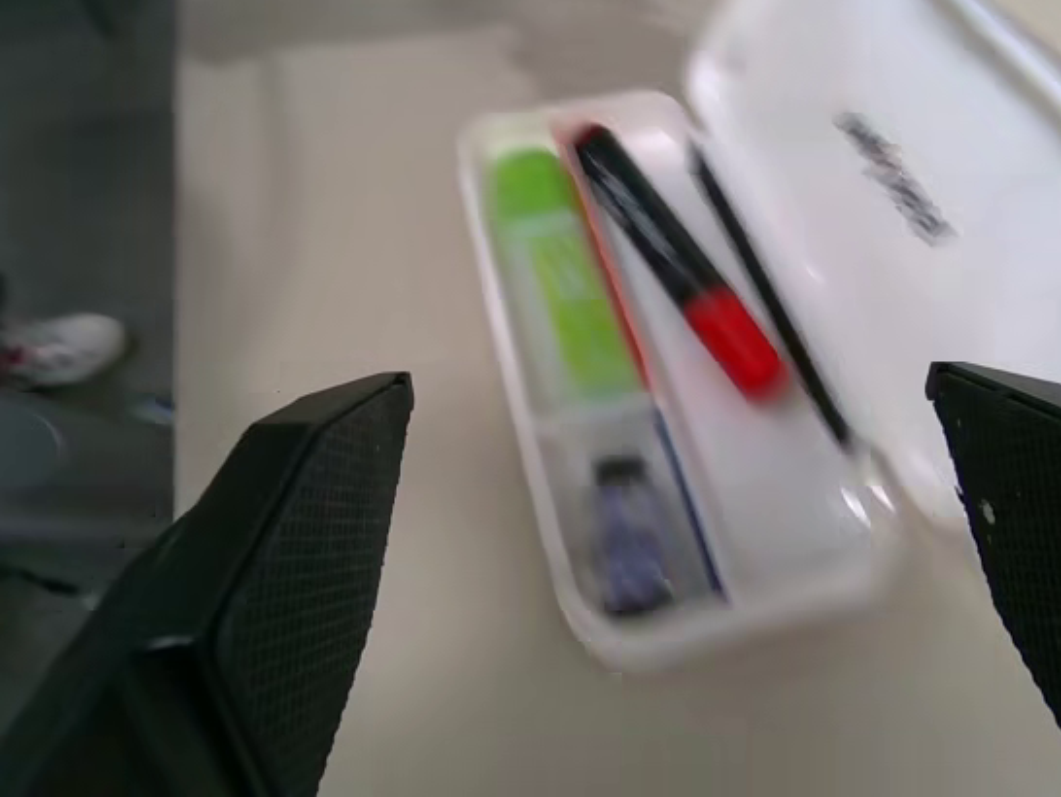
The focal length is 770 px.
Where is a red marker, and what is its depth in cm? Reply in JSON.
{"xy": [706, 300], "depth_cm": 25.4}
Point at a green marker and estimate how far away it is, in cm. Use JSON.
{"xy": [558, 296], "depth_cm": 25.5}
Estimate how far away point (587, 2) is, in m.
0.380
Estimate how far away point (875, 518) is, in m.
0.219
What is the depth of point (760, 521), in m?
0.220
